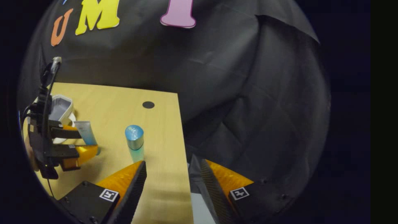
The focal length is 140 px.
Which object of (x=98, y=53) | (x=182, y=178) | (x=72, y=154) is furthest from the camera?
(x=98, y=53)

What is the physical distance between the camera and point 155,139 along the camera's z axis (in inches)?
17.65

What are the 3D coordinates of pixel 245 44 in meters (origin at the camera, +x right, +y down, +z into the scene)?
(0.308, -0.460, 0.701)

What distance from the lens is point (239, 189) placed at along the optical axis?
0.080m

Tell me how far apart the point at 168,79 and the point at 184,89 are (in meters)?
0.123

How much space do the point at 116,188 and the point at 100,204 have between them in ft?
0.097

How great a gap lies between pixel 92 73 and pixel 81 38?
0.862 feet

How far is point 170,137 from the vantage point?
0.483m

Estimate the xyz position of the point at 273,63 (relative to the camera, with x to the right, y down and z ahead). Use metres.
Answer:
(0.454, -0.315, 0.657)

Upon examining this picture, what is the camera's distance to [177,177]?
1.150 feet

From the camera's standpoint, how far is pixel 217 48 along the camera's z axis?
2.248 feet

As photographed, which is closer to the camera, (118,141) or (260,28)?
(118,141)

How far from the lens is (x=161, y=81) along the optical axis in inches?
28.80

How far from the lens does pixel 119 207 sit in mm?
51

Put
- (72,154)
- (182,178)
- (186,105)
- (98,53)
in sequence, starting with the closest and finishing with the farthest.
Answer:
(72,154)
(182,178)
(98,53)
(186,105)

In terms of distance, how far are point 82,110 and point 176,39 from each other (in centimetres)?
61.4

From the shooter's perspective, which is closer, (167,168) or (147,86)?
(167,168)

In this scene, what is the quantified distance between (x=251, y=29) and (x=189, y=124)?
86.4 cm

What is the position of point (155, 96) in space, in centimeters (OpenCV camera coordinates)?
(-23.4, -9.9, 69.3)

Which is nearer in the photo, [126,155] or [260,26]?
[126,155]

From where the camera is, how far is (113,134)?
399mm

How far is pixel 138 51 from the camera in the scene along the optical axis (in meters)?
0.586

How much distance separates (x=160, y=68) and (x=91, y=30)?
0.496 m
